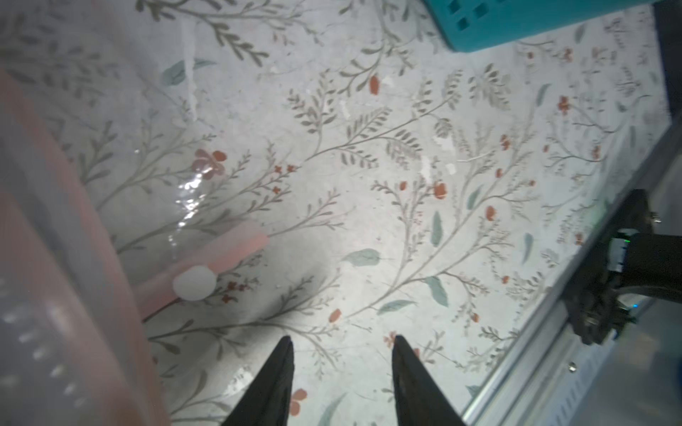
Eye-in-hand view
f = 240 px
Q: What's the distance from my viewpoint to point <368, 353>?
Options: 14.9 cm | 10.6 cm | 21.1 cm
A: 14.9 cm
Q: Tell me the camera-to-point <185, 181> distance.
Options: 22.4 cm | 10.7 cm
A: 10.7 cm
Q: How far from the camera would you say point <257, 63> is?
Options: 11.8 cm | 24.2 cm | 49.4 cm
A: 11.8 cm
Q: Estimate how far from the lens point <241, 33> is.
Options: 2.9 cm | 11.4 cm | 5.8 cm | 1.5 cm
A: 11.4 cm
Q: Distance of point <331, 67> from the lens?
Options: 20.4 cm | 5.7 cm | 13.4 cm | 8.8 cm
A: 13.4 cm
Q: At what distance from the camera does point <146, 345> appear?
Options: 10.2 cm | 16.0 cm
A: 10.2 cm
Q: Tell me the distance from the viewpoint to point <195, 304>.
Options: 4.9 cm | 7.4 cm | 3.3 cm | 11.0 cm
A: 11.0 cm
